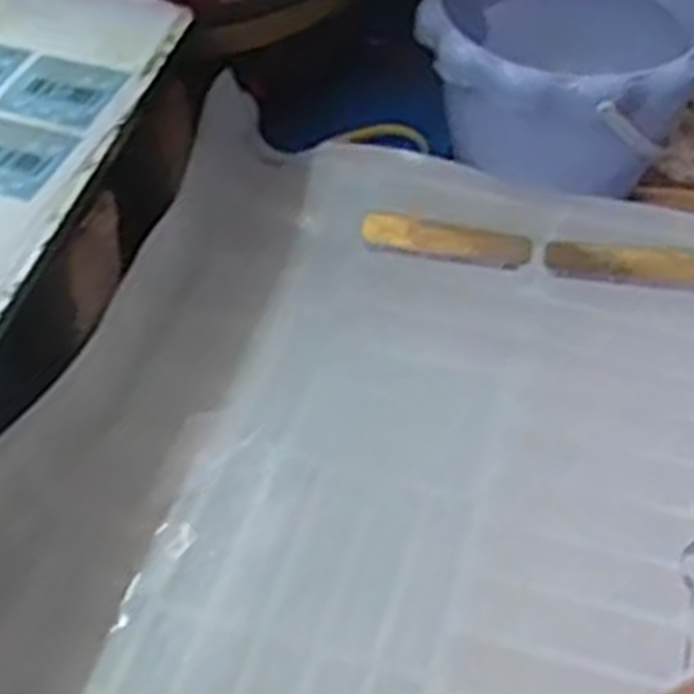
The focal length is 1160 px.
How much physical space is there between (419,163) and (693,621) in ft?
0.931

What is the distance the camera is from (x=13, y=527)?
0.485 meters

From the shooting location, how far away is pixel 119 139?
0.495 metres

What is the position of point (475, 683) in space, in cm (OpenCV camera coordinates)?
(5.1, 13.4, 46.4)

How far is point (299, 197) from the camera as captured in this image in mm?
658

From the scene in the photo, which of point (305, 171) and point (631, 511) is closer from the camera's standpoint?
point (631, 511)

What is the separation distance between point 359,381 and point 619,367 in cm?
13.3

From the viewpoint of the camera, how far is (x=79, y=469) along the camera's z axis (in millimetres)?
513

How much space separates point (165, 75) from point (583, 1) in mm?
254

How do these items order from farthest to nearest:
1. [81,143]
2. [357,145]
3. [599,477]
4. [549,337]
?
[357,145], [549,337], [599,477], [81,143]

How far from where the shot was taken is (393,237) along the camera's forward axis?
2.102 feet

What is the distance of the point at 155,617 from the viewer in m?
0.486

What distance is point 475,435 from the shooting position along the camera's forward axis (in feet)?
1.799

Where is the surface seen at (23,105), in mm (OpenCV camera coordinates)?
(-141, -105, 507)

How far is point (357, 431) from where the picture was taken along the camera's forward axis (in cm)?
54.9

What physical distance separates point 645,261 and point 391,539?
222 millimetres

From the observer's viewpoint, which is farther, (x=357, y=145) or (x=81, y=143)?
(x=357, y=145)

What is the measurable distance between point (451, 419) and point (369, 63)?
0.299 m

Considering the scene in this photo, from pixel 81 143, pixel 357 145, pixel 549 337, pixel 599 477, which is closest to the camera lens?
pixel 81 143

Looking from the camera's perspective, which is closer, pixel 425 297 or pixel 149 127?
pixel 149 127

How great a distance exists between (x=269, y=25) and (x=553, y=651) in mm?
350

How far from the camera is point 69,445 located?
1.691 feet

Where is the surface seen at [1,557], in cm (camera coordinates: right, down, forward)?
(-14.1, 8.5, 47.7)
